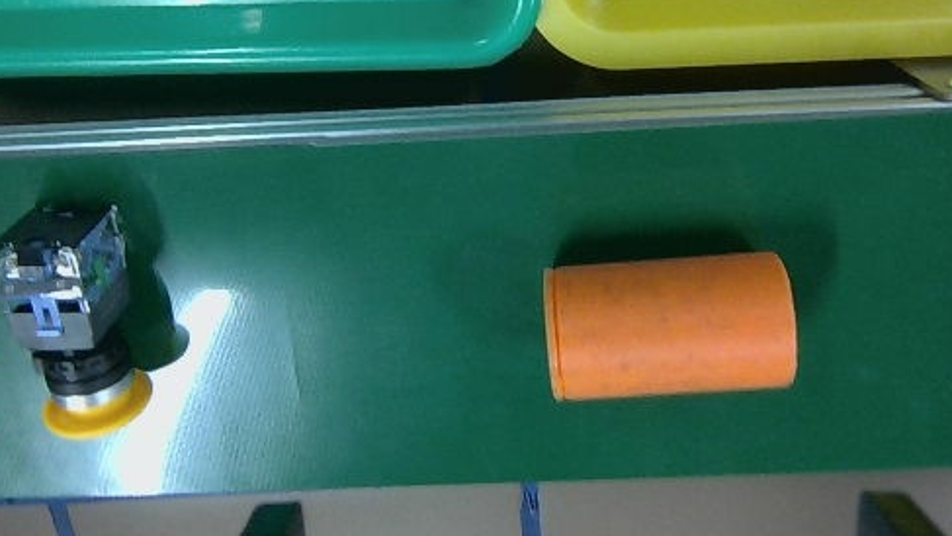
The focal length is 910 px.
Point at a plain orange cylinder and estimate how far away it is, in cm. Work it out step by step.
Position in the image: (685, 323)
Edge pixels: (549, 336), (794, 318)
Size in pixels = sqrt((794 - 549)^2 + (336 - 318)^2) = 246 px
Physical size: about 8.1 cm
Depth = focal length * physical size / size in pixels = 910 * 8.1 / 246 = 30.0 cm
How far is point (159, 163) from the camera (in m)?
0.32
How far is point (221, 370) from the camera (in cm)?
35.1
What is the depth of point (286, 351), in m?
0.35
